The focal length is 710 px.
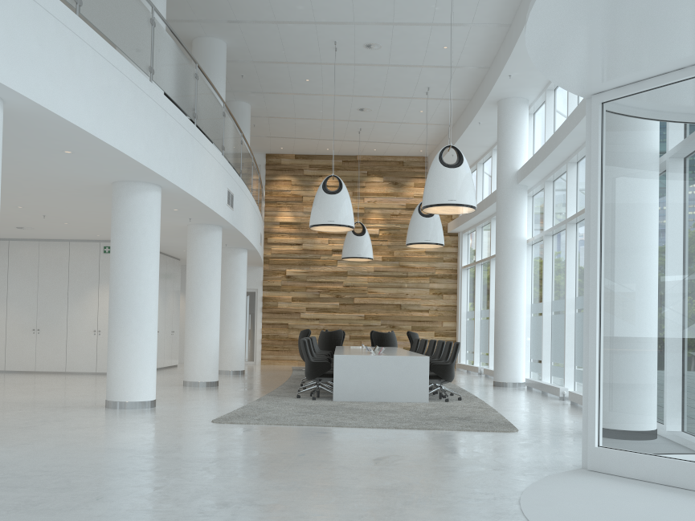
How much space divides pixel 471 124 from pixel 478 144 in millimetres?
1874

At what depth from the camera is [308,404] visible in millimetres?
10502

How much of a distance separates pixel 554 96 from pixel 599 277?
9.61 metres

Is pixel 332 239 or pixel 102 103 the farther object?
pixel 332 239

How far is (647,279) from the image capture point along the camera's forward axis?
5.50 meters

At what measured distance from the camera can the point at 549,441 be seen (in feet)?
23.8

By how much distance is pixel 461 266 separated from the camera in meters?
22.2

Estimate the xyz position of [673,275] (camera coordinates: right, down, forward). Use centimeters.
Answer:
(246, 12, 533)

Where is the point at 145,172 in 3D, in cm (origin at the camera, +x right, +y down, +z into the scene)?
(-260, -112, 934)

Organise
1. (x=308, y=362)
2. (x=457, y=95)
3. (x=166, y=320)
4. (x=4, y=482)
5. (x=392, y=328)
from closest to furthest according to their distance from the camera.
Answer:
(x=4, y=482), (x=308, y=362), (x=457, y=95), (x=166, y=320), (x=392, y=328)

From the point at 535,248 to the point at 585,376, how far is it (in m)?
10.0

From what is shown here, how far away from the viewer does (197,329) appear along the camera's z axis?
13.5m

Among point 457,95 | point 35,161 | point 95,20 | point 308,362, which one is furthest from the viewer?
point 457,95

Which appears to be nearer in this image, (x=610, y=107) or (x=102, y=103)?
(x=610, y=107)

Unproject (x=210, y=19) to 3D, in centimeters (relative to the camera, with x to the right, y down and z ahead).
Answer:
(-248, -434, 1329)

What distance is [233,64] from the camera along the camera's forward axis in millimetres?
15452

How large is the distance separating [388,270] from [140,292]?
13.4 m

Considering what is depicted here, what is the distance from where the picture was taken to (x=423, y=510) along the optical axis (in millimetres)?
4329

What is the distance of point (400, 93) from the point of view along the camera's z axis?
17.0 meters

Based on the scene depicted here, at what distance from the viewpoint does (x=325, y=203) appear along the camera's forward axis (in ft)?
44.6

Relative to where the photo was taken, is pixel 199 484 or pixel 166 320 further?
pixel 166 320

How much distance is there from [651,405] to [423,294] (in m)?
17.1

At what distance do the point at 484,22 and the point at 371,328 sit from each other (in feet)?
37.5
